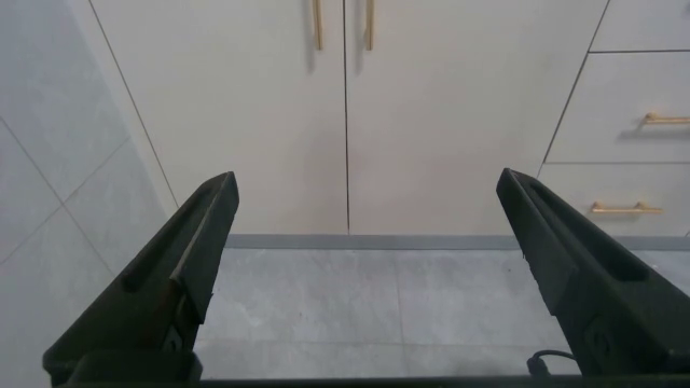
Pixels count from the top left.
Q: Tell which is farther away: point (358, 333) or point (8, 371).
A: Point (358, 333).
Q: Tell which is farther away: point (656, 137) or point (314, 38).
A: Point (656, 137).
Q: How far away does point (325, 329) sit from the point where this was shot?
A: 83.8 centimetres.
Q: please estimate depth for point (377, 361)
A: 77.8 centimetres.
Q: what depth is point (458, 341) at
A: 80.6 centimetres.
